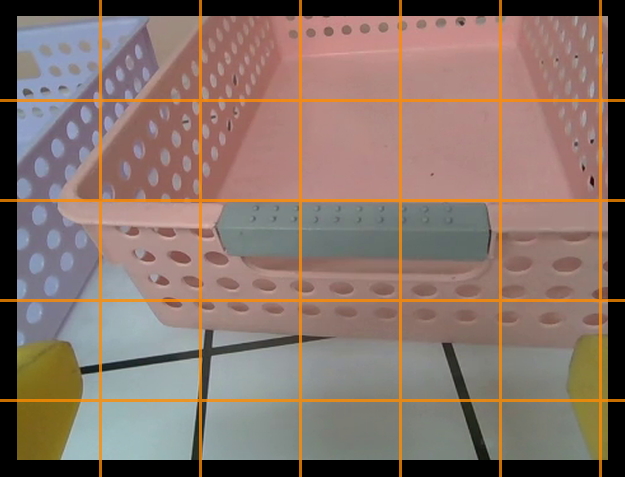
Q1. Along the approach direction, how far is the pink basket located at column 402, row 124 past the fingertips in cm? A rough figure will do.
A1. 23 cm

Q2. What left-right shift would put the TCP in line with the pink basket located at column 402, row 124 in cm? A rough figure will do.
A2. right: 5 cm

